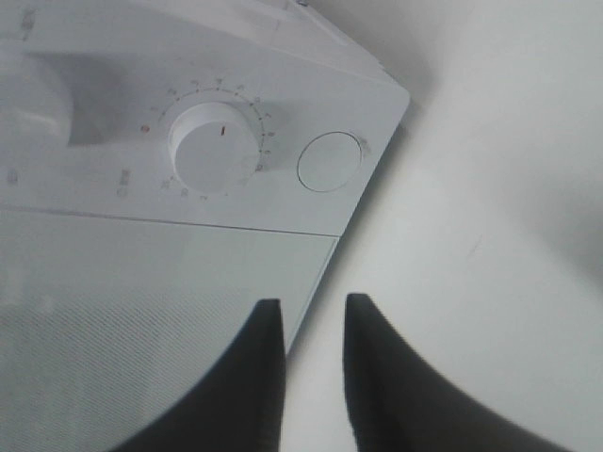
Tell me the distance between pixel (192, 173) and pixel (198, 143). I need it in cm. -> I'd say 1.4 centimetres.
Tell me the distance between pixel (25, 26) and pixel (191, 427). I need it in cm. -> I'd say 15.7 centimetres.
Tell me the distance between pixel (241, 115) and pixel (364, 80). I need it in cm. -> I'd say 6.1 centimetres.
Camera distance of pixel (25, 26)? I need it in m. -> I'd say 0.164 metres.
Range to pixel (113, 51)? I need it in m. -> Around 0.177 metres.
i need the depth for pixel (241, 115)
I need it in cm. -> Close to 20.4 centimetres.
